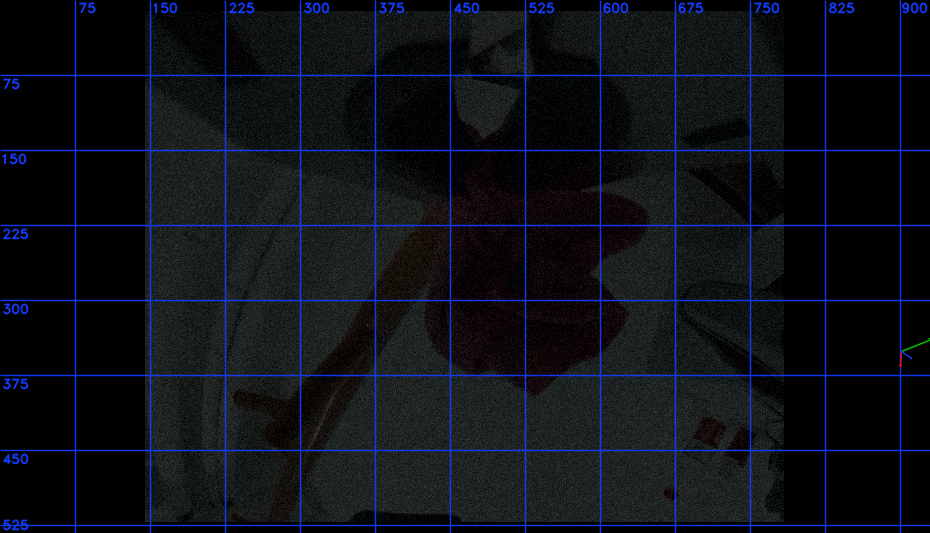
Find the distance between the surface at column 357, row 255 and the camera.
69.4 cm.
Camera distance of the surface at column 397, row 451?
47.0 cm.
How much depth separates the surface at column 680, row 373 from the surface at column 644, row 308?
14.5 cm.
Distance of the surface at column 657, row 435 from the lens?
31.5 cm.
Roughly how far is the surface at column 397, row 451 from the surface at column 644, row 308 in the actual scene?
77.6 cm.
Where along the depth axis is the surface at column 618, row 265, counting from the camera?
50.1 cm.
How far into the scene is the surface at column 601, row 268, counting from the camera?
50.9 cm.
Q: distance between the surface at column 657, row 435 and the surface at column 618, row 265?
44.9 cm.
